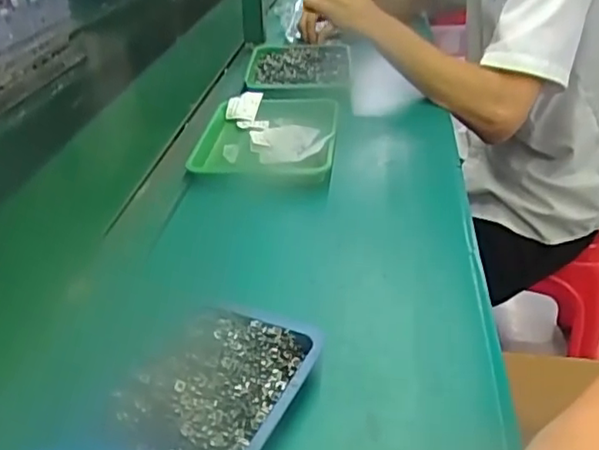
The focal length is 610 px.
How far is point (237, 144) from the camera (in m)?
0.754
